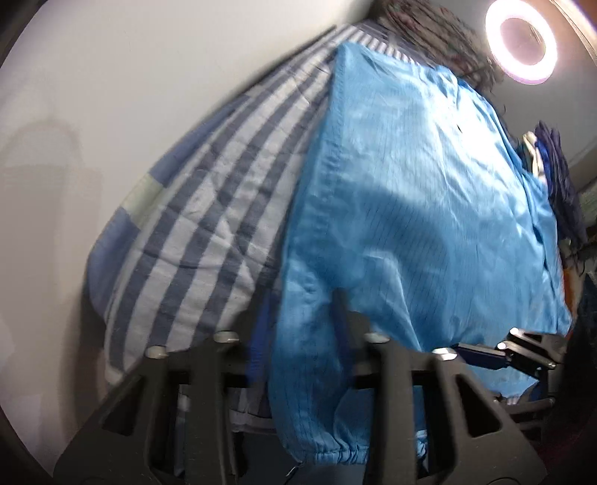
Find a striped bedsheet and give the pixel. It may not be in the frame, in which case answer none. column 209, row 209
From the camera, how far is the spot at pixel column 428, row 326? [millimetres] 141 mm.
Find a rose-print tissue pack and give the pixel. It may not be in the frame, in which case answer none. none
